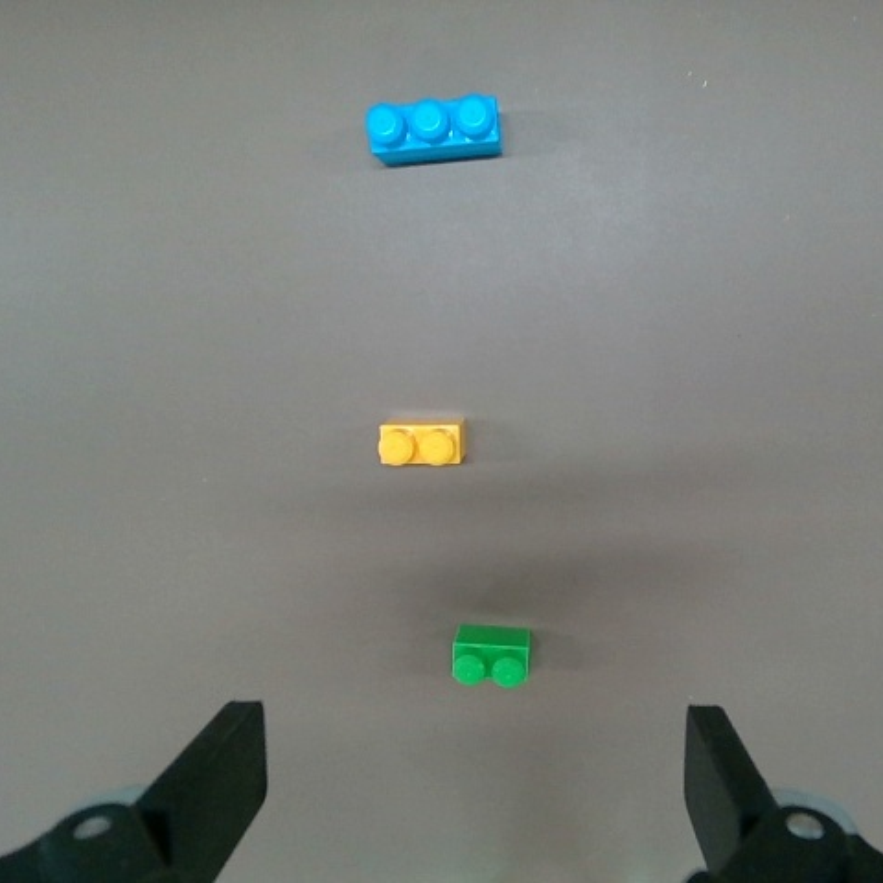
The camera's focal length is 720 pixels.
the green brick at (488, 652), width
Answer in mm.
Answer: ~44 millimetres
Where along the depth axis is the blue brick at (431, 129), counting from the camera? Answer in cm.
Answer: ~51 centimetres
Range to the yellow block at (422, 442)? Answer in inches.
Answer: ~22 inches
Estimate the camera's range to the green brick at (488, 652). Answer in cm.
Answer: ~58 centimetres
